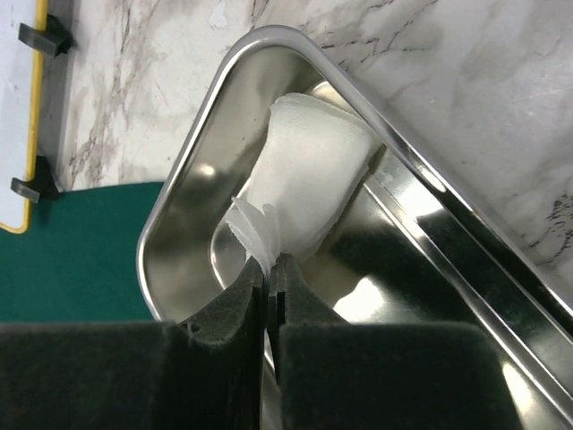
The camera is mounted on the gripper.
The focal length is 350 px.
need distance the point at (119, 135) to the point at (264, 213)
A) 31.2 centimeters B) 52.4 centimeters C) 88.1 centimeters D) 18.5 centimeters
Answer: D) 18.5 centimeters
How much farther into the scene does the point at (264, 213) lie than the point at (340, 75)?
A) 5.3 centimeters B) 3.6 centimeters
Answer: A) 5.3 centimeters
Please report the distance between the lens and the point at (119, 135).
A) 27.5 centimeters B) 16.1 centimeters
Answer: A) 27.5 centimeters
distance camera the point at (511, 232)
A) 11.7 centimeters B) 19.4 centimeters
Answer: A) 11.7 centimeters
